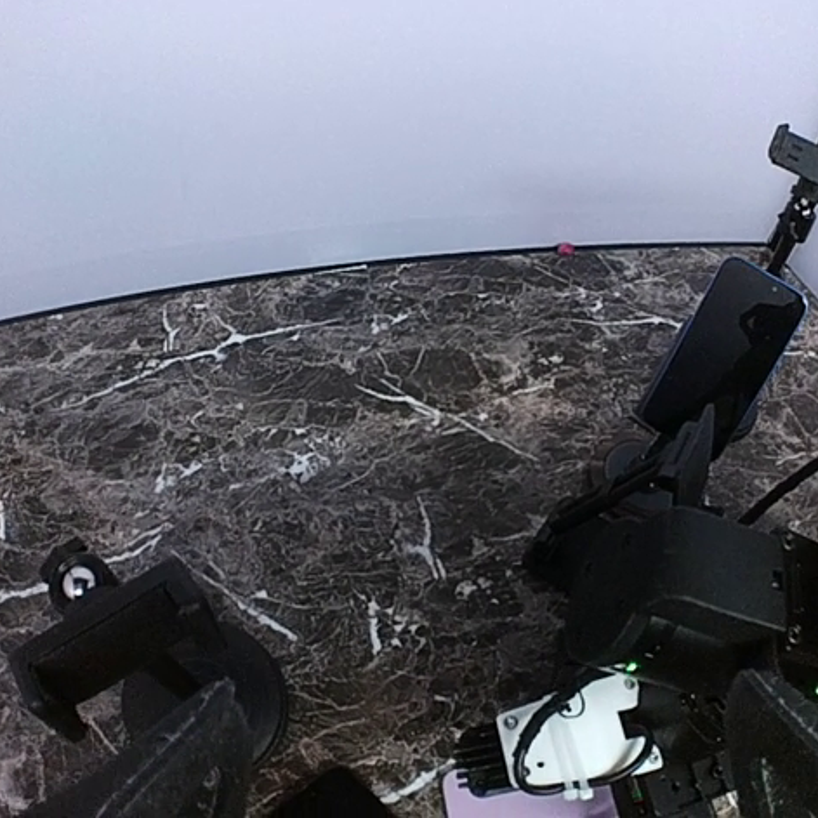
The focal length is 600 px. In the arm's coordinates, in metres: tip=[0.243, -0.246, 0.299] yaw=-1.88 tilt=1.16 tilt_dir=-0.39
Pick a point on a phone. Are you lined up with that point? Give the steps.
Phone: pixel (721, 362)
Spot straight below the gripper: (404, 807)
Offset right in the picture ≈ 0.201 m
Offset up in the picture ≈ 0.272 m
Picture right, in the arm's axes = (cos(yaw), sin(yaw)) = (cos(-1.88), sin(-1.88)) = (-0.304, -0.953)
Picture up, in the arm's axes = (-sin(yaw), cos(yaw)) = (0.953, -0.304)
Move = offset right × picture right + offset up × picture up = 0.201 × (-0.304, -0.953) + 0.272 × (0.953, -0.304) = (0.198, -0.274) m
Goal = tip + move = (0.243, -0.246) + (0.198, -0.274) = (0.441, -0.520) m
Length of the move = √(0.198² + (-0.274)²) = 0.338 m
Lined up (within 0.02 m)? 0.338 ≥ 0.02, so no
